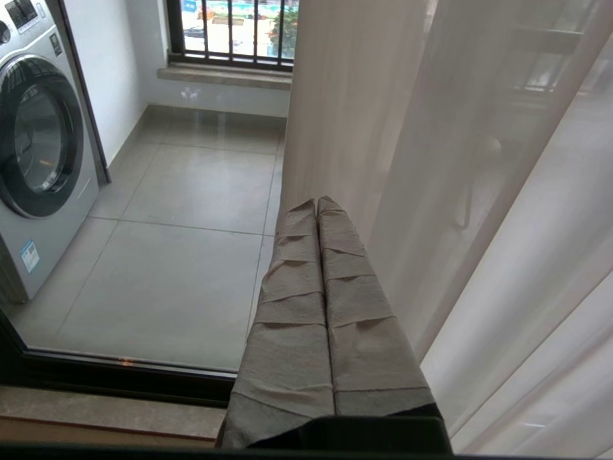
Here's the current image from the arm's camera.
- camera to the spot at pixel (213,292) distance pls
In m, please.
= 1.424
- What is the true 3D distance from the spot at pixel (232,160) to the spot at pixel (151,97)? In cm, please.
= 55.8
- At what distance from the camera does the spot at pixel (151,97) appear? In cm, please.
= 204.0
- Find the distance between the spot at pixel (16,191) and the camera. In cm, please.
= 110.3
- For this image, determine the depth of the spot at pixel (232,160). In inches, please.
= 76.0
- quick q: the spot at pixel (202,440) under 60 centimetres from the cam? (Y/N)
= N
